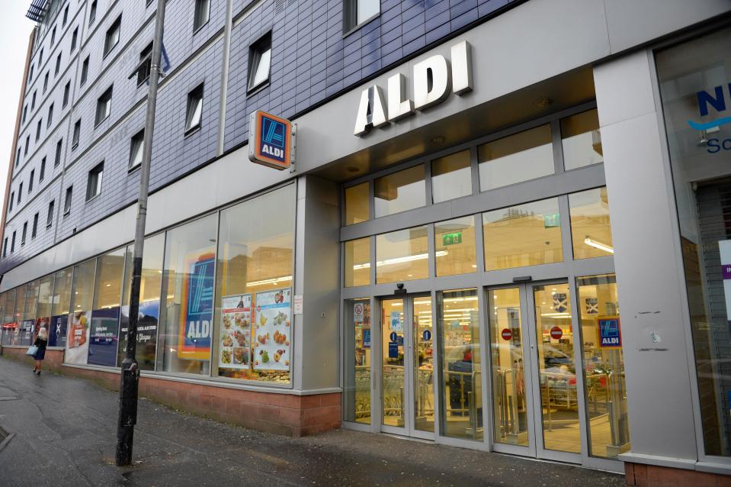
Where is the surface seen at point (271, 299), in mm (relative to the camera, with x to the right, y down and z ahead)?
(-1809, 1081, 9867)

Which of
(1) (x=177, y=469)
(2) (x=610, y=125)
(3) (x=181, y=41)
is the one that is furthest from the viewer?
(3) (x=181, y=41)

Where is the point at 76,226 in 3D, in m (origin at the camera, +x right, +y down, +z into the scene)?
(-11.38, -0.68, 20.14)

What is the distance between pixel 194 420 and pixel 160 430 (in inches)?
44.6

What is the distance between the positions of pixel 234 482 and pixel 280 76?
777 centimetres

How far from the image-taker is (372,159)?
354 inches

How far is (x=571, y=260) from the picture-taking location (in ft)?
22.2

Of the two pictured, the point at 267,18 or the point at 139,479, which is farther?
the point at 267,18

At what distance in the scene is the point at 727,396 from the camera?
15.5 feet

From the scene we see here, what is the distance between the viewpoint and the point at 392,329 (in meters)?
9.02

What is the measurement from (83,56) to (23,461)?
21.1 meters

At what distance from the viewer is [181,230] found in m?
13.2

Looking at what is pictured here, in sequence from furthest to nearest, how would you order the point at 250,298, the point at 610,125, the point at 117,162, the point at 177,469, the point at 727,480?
the point at 117,162 > the point at 250,298 > the point at 177,469 > the point at 610,125 > the point at 727,480

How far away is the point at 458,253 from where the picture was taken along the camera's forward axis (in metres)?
8.13

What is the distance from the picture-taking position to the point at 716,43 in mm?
5199

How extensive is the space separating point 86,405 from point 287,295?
612 cm

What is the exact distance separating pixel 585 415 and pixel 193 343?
8.59 metres

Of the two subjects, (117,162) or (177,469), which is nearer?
(177,469)

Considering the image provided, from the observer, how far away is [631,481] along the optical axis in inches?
200

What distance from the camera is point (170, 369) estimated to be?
41.0ft

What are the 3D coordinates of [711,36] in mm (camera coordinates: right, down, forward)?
(3539, -2116, 5230)

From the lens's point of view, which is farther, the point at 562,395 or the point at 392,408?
the point at 392,408

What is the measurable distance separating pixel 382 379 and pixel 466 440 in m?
1.93
